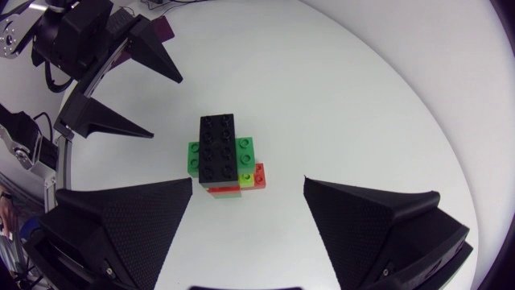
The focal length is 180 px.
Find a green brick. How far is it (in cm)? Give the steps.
Pixel: (245, 160)
Edges: (244, 138), (246, 173)
Size in the image = √((246 - 244)² + (173 - 138)²) = 35 px
Real size ≈ 3.3 cm
Depth = focal length · real size / size in the image = 180 · 3.3 / 35 = 17.0 cm
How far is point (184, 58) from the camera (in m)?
0.392
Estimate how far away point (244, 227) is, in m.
0.220
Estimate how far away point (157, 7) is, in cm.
63.0
